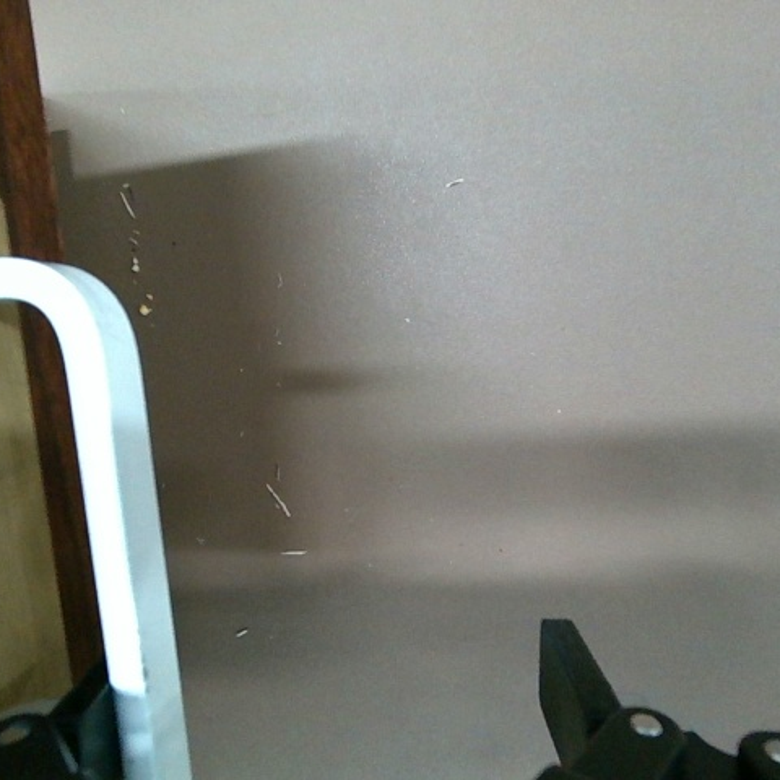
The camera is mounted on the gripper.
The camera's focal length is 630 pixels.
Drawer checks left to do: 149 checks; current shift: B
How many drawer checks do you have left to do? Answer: 149 checks
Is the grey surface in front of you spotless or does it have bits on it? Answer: It has small pale crumbs and slivers scattered on it.
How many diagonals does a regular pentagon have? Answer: A regular pentagon has five diagonals.
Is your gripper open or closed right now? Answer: It's open.
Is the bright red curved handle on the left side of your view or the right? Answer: The curved handle is on the left, but it is silvery white, not red.
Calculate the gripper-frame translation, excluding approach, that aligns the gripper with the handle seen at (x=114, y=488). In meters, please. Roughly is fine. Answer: left: 0.04 and up: 0.05
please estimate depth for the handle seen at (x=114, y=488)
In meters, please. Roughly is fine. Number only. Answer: 0.11
